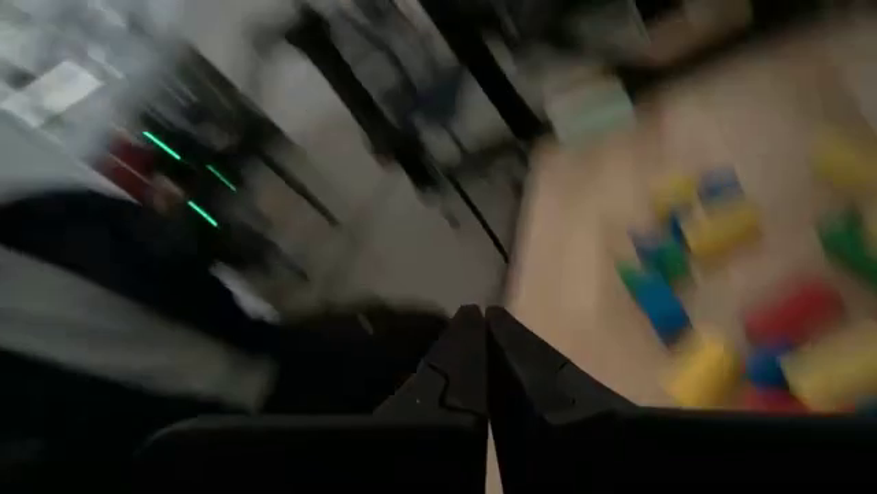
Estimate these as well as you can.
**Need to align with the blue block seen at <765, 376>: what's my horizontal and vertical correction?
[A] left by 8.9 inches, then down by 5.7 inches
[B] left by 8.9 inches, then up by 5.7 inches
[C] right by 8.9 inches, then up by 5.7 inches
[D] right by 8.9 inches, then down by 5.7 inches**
D

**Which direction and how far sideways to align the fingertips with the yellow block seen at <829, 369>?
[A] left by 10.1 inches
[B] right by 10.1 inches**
B

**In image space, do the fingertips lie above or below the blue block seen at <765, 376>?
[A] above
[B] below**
A

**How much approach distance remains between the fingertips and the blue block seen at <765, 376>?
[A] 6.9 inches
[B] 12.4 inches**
A

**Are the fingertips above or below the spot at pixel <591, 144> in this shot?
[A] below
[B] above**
A

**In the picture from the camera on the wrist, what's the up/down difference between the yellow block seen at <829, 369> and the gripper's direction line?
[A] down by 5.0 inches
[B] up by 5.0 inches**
A

